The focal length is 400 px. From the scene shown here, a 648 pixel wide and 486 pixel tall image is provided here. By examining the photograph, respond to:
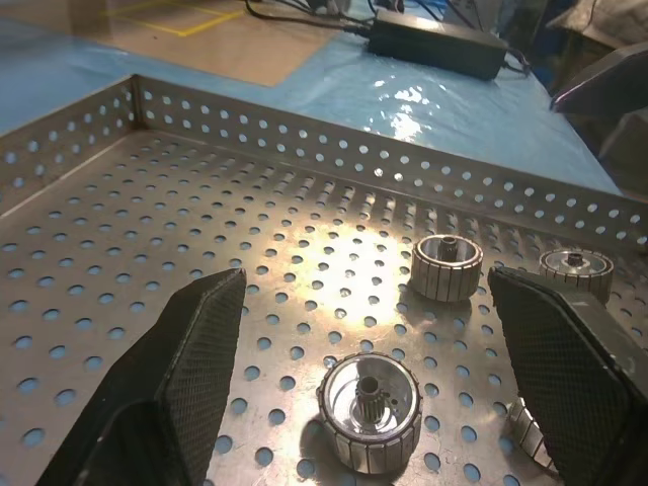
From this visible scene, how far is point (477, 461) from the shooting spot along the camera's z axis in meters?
0.147

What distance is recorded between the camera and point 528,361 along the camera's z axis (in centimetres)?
8.4

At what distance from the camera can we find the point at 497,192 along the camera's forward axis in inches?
10.92

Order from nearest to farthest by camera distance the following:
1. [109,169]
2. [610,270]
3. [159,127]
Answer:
1. [610,270]
2. [109,169]
3. [159,127]

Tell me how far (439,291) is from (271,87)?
0.989ft

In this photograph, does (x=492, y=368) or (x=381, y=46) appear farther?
(x=381, y=46)

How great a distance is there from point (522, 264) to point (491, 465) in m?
0.137

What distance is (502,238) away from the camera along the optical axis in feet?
0.876

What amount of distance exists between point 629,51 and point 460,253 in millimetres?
109

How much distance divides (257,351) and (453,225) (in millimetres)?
165

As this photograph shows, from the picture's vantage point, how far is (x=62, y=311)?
0.549 ft

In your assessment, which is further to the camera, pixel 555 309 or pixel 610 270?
pixel 610 270

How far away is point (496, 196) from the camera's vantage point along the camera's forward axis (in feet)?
0.915

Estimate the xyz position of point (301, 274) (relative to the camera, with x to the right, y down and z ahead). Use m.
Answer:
(-0.011, 0.015, 0.211)

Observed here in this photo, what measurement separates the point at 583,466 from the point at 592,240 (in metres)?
0.259

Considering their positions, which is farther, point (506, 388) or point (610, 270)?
point (610, 270)

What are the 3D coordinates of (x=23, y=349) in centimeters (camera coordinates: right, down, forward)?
(-11.5, 4.0, 15.1)

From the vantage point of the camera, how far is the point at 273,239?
0.748 feet

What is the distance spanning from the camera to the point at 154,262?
0.198 metres

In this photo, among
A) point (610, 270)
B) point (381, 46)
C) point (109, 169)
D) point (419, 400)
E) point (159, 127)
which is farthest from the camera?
point (381, 46)

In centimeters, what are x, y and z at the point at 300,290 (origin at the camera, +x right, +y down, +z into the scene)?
(-1.1, 2.2, 20.2)

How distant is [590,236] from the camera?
0.275 meters

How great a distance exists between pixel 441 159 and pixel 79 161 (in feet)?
0.770
